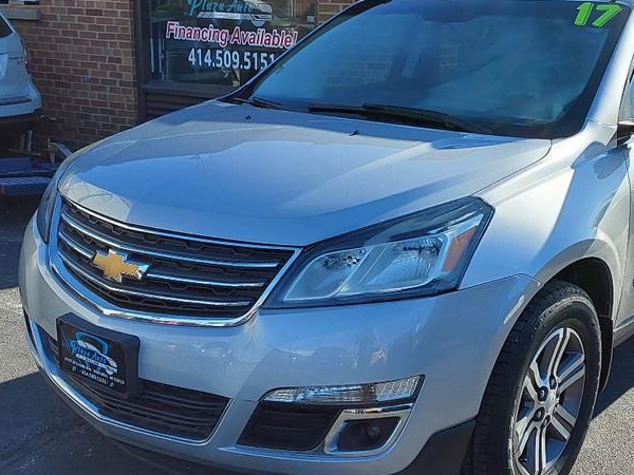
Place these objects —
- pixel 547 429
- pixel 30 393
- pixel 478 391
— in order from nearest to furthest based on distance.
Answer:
1. pixel 478 391
2. pixel 547 429
3. pixel 30 393

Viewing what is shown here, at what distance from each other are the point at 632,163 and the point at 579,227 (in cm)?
56

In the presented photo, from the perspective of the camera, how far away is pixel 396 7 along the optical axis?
14.5 feet

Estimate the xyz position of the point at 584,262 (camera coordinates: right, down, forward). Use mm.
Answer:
(966, 90, 3269)

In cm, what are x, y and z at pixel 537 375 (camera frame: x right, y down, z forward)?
(75, 47, 306)

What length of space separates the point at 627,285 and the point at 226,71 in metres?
6.41

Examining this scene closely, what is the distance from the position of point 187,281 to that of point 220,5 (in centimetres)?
694

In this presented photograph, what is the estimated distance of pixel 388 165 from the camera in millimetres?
3054

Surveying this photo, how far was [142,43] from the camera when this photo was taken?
967 centimetres

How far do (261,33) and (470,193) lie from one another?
6.59m

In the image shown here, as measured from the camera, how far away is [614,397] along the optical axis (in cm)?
432

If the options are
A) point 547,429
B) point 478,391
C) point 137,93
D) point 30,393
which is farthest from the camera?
point 137,93

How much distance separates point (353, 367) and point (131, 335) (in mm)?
720

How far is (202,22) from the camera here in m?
9.38

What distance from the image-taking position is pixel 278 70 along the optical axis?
448cm

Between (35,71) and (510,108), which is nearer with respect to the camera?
(510,108)

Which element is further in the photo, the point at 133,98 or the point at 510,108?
the point at 133,98

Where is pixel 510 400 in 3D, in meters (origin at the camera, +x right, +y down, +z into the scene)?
(0.61, 0.51, 2.83)

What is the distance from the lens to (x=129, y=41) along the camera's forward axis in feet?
31.6

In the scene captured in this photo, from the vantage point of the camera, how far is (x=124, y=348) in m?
2.79

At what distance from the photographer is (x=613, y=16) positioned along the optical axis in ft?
12.4

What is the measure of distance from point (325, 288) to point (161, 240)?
0.57 meters

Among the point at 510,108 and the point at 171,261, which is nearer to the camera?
the point at 171,261
